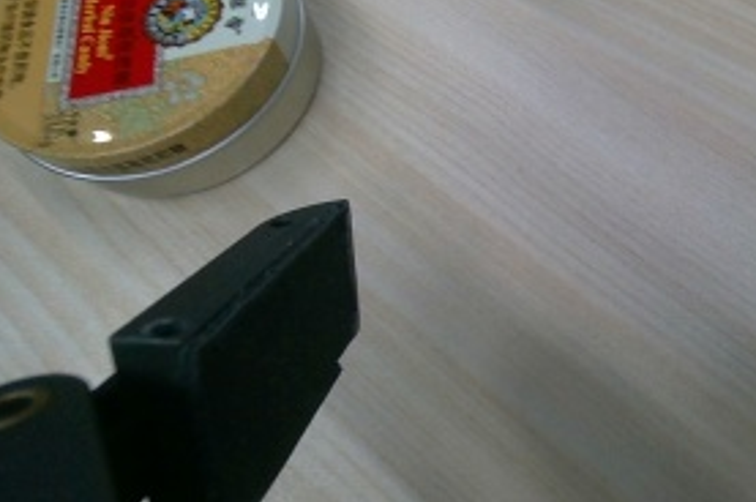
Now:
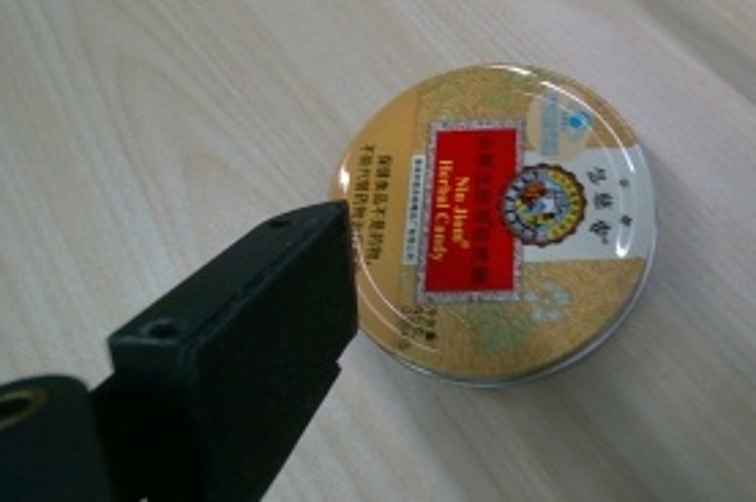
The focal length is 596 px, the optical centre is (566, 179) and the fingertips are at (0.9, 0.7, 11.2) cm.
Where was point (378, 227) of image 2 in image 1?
[21, 58]
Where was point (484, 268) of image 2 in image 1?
[126, 72]
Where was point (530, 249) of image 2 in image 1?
[170, 50]
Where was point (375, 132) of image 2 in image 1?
out of view
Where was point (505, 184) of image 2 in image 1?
[148, 4]
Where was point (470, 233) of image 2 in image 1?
[114, 47]
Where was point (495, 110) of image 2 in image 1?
out of view
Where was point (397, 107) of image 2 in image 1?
out of view
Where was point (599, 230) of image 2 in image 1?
[233, 24]
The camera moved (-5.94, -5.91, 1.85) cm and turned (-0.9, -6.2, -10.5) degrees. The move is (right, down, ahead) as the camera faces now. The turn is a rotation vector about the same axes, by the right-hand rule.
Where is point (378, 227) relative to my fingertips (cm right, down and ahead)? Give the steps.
Same point in image 1: (21, 58)
Lens distortion: small
Corrected for the turn = (21, 58) rotated by (0.9, 6.2, 10.5) degrees = (155, -25)
Disparity in y = -25 - 227 = -252 px
Pixels from centre = -25 - 179 = -204 px
Depth = (focal length · move down - pixels from centre · move ahead) / disparity = (596 · (-5.91) - (-204) · 1.85) / (-252) = (-3522.36 - (-377.4)) / (-252) = -3144.96 / (-252) = 12.5 cm
Right of the camera = (x - centre x) · depth / focal length = (378 - 566) · 12.5 / 596 = -3.9 cm
Down from the camera = (y - centre y) · depth / focal length = (227 - 179) · 12.5 / 596 = 1.0 cm
Offset = (right, down, depth) - fingertips = (-3.9, 1.0, 12.5) - (0.9, 0.7, 11.2) = (-4.8, 0.3, 1.3) cm
Between the fingers? maybe
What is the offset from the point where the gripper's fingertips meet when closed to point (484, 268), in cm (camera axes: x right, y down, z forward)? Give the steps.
Same point in image 1: (126, 72)
Lens distortion: small
Corrected for the turn = (126, 72) rotated by (0.9, 6.2, 10.5) degrees = (242, 2)
Disparity in y = 2 - 268 = -266 px
Pixels from centre = 2 - 179 = -177 px
Depth = (focal length · move down - pixels from centre · move ahead) / disparity = (596 · (-5.91) - (-177) · 1.85) / (-266) = (-3522.36 - (-327.45)) / (-266) = -3194.91 / (-266) = 12.0 cm
Right of the camera = (x - centre x) · depth / focal length = (484 - 566) · 12.0 / 596 = -1.7 cm
Down from the camera = (y - centre y) · depth / focal length = (268 - 179) · 12.0 / 596 = 1.8 cm
Offset = (right, down, depth) - fingertips = (-1.7, 1.8, 12.0) - (0.9, 0.7, 11.2) = (-2.6, 1.1, 0.8) cm
Between the fingers? maybe
